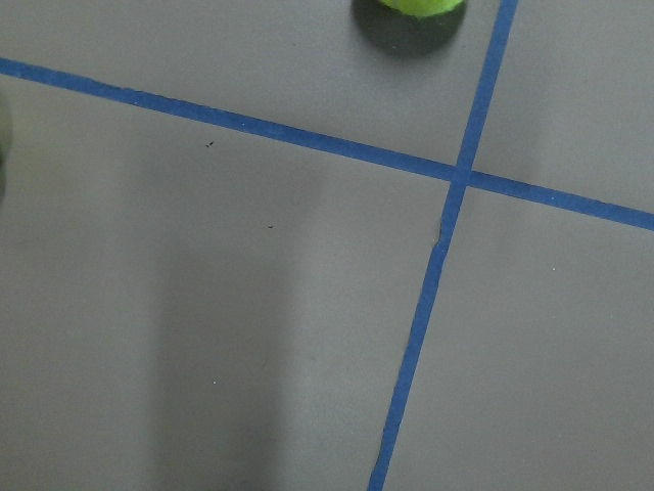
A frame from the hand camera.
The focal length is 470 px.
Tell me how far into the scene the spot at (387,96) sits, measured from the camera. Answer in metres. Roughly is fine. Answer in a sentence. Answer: The z-distance from the camera to the spot at (387,96) is 0.29 metres.
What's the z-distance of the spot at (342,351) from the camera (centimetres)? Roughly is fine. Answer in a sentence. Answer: The estimated depth of the spot at (342,351) from the camera is 31 centimetres.
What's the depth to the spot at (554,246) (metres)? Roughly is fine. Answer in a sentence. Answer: The estimated depth of the spot at (554,246) from the camera is 0.30 metres.
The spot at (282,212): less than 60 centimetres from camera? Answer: Yep
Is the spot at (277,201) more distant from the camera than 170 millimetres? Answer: Yep
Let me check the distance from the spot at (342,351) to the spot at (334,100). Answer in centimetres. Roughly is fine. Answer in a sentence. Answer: The real-world distance between the spot at (342,351) and the spot at (334,100) is approximately 16 centimetres.
